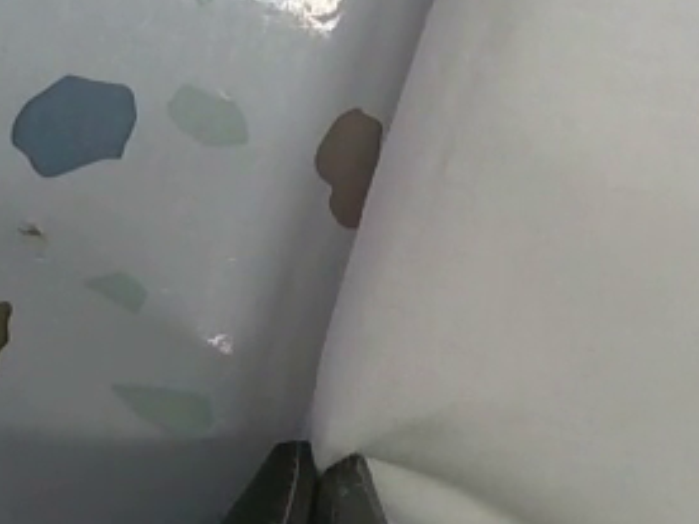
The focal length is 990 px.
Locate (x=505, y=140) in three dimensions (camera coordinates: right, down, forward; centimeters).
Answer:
(2.4, -1.9, 15.2)

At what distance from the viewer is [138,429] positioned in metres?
0.139

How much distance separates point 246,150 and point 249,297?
0.82 inches

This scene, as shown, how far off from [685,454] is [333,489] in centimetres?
9.0

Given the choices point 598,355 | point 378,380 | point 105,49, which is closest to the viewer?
point 105,49

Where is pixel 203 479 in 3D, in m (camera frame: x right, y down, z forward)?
(-0.021, 0.032, 0.145)

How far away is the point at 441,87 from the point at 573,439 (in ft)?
0.213

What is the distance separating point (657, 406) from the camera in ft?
0.577

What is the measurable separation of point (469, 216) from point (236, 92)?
0.041 metres

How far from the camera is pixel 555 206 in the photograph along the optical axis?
158 millimetres

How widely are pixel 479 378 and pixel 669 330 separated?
0.041m

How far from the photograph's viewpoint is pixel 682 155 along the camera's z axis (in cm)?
16.7

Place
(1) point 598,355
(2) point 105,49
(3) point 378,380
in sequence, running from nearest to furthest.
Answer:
1. (2) point 105,49
2. (3) point 378,380
3. (1) point 598,355

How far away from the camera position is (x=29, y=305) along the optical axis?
5.07 inches

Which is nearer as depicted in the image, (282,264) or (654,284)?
(282,264)

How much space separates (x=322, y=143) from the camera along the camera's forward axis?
14.2 cm

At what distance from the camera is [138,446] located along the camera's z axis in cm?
13.9

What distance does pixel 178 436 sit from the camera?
14.2 centimetres

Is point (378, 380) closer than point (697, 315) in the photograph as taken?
Yes

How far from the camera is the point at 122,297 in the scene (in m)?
0.134

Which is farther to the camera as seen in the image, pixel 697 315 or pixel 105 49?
pixel 697 315

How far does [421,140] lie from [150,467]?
0.061m

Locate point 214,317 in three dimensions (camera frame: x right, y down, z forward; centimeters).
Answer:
(-1.9, 0.8, 14.0)
